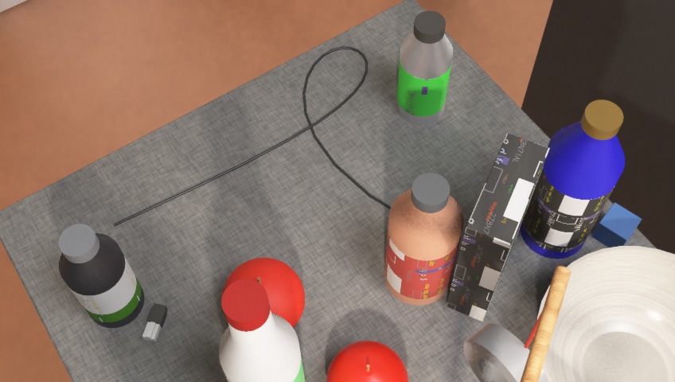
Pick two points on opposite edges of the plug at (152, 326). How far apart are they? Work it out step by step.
True size ≈ 3.4 cm
Endpoints: (148, 339), (161, 305)
Size in the image = √((161 − 148)² + (339 − 305)²) = 36 px
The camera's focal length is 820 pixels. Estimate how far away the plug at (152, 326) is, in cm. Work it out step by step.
Distance = focal length × true size ÷ size in the image = 820 × 3.4 ÷ 36 = 77.4 cm
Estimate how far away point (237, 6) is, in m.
2.138
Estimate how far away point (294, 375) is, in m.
0.615
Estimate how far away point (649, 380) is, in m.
0.728
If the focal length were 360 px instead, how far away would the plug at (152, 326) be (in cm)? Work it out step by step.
Distance = focal length × true size ÷ size in the image = 360 × 3.4 ÷ 36 = 34.0 cm
